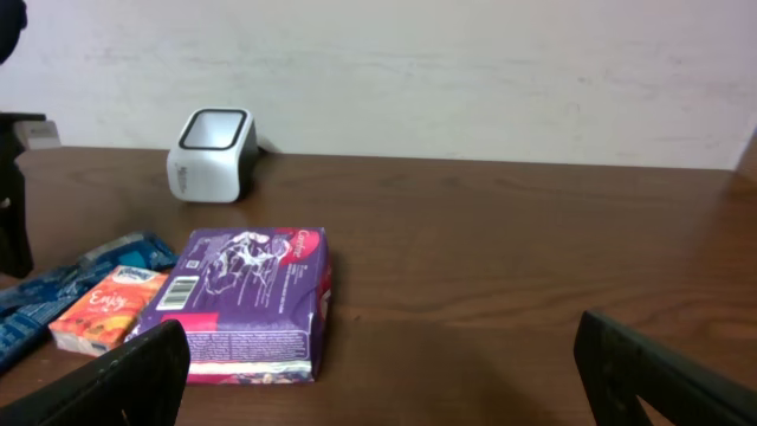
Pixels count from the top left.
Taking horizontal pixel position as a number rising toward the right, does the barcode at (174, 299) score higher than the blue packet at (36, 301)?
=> yes
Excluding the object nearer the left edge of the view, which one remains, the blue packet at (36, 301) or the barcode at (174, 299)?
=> the barcode
